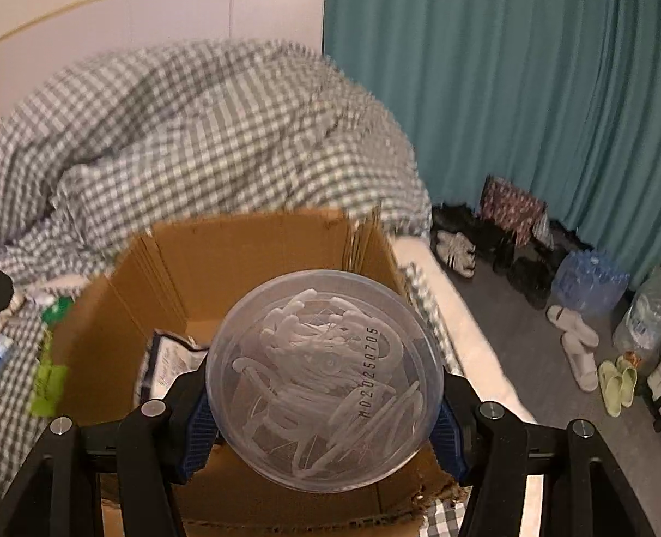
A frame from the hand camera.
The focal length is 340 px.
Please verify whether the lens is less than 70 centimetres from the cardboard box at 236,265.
yes
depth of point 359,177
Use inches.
~17.8 inches
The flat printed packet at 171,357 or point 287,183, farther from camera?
point 287,183
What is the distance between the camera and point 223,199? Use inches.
~16.2 inches
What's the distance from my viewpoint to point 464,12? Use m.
~1.027 metres
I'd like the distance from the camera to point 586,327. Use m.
~1.141 metres
